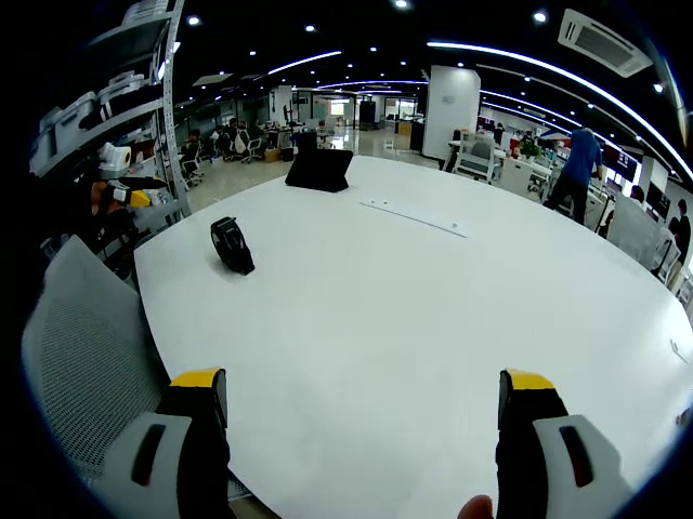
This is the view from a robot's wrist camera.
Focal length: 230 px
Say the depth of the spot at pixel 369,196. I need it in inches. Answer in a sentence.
The camera is 26.0 inches from the spot at pixel 369,196.

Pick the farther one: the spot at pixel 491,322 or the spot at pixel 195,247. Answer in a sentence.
My answer is the spot at pixel 195,247.

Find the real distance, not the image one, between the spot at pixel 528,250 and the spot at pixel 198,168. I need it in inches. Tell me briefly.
Approximately 198.9 inches.

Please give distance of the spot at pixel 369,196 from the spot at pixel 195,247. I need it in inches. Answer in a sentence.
That's roughly 19.7 inches.

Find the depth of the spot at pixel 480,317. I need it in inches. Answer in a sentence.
That's 12.0 inches.

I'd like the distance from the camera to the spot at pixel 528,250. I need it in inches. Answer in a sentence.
It's roughly 18.0 inches from the lens.

